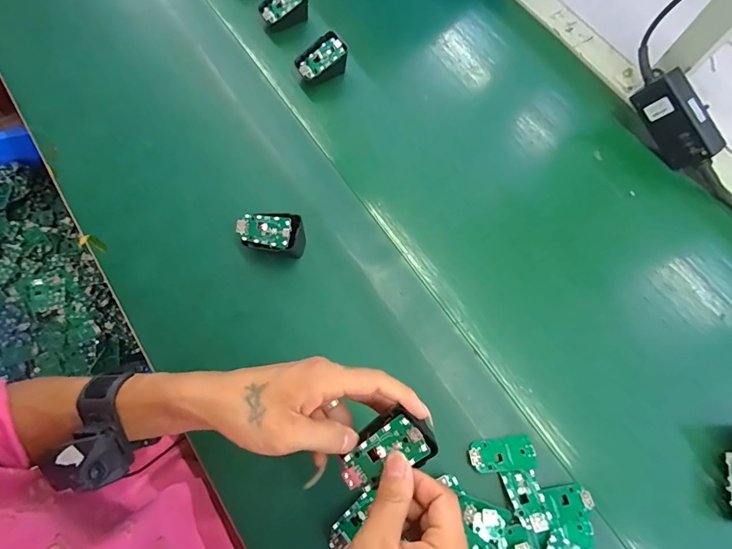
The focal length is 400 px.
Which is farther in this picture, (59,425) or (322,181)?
(322,181)

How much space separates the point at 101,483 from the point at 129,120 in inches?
18.02

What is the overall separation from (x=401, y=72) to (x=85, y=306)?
71.9 centimetres

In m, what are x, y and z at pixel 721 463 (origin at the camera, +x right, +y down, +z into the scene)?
(0.361, 0.193, 0.417)

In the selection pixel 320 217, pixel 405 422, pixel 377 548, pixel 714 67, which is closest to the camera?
pixel 377 548

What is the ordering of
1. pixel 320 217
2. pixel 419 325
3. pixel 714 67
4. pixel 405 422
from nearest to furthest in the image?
pixel 405 422
pixel 419 325
pixel 320 217
pixel 714 67

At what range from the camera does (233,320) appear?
0.494 m

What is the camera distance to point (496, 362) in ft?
1.489

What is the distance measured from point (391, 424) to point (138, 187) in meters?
0.441

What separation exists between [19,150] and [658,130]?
112.5cm

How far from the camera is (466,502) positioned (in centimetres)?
37.4

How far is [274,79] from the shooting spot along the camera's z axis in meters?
0.569

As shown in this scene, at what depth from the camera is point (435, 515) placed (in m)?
0.253

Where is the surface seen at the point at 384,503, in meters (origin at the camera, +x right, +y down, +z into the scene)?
(0.012, 0.148, 0.257)

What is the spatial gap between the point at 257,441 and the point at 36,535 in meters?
0.145

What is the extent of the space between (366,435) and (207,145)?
0.431m

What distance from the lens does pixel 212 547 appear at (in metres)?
0.396

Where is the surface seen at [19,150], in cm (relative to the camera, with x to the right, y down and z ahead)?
(-71.4, -25.4, 81.8)

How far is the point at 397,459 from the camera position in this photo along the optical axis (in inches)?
10.79

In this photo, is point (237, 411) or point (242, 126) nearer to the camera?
point (237, 411)

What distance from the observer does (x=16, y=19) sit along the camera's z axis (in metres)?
0.604

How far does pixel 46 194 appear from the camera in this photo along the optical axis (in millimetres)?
850

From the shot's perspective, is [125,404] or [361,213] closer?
[125,404]
